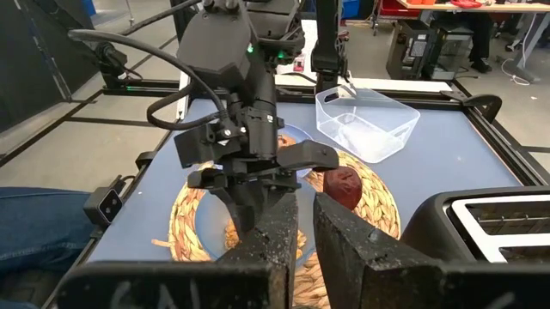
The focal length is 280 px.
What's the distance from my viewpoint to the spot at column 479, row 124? 0.65 meters.
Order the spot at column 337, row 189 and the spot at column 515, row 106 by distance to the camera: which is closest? The spot at column 337, row 189.
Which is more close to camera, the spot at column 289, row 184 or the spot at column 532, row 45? The spot at column 289, row 184.
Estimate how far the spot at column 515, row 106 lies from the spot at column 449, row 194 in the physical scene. 2.95 meters.
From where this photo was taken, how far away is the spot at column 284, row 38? 0.28 meters.
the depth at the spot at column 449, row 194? 0.26 meters.
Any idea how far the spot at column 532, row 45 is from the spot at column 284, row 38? 3.84 meters.
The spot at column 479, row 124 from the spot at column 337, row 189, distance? 0.48 meters.
